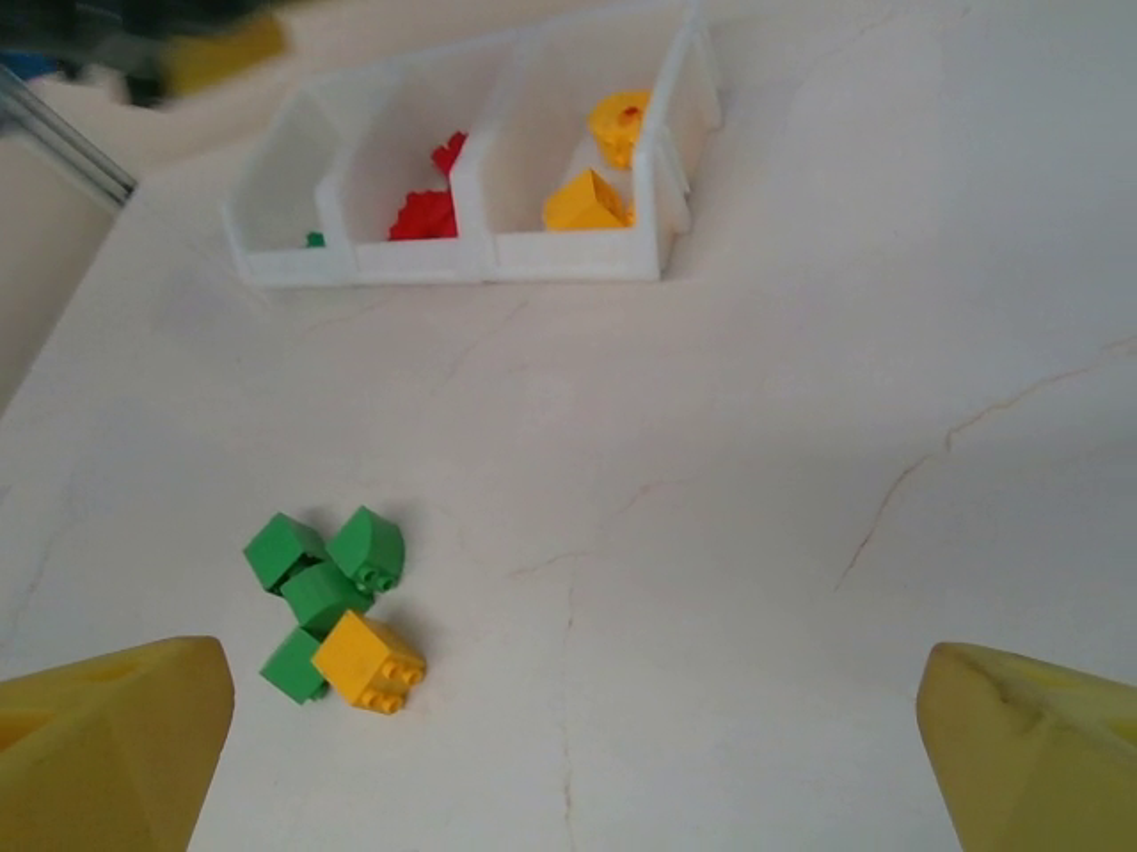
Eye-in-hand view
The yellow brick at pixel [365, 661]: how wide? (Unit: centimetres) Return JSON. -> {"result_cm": 4.8}
